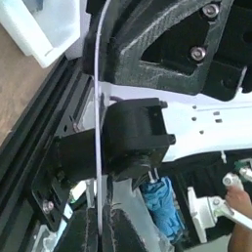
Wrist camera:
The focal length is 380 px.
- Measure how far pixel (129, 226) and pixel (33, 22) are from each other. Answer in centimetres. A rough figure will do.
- 42 centimeters
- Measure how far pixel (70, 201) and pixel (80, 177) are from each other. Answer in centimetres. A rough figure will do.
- 5 centimeters
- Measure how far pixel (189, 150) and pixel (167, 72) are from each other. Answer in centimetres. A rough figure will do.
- 30 centimeters
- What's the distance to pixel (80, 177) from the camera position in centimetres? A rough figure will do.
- 50 centimeters
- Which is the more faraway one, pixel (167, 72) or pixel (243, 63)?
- pixel (243, 63)
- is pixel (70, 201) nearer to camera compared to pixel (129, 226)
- no
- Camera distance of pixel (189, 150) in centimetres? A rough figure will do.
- 46 centimeters
